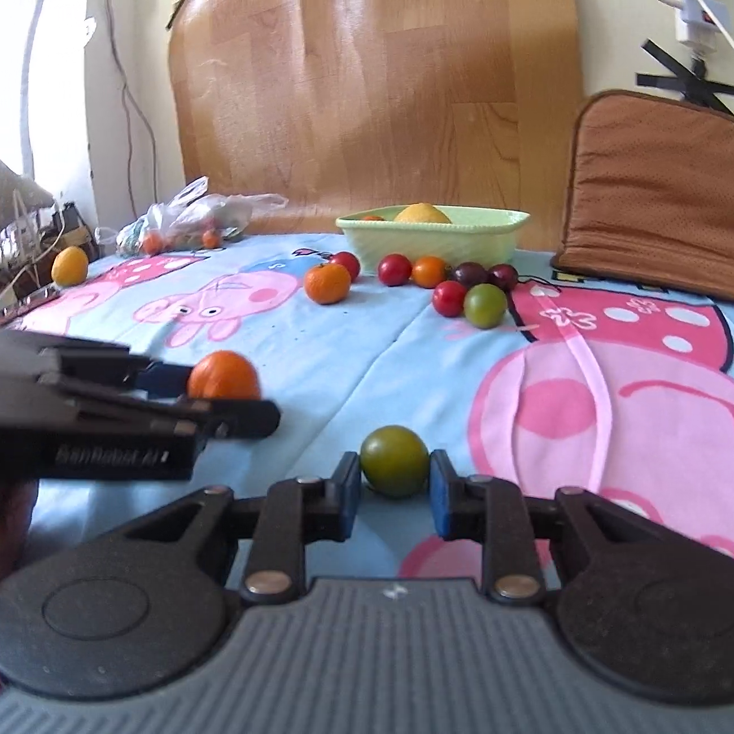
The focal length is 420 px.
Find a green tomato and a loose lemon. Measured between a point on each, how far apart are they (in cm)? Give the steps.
Green tomato: pixel (393, 460), depth ≈ 13.2 cm
Loose lemon: pixel (71, 265), depth ≈ 47.6 cm
Offset in the image plane ≈ 50.8 cm
Depth offset = 47.6 − 13.2 = 34.4 cm
Total distance = √(offset in the image plane² + depth offset²) = √(50.8² + 34.4²) = 61.4 cm
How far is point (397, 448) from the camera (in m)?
0.133
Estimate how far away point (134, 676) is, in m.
0.033
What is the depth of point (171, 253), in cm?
58.7
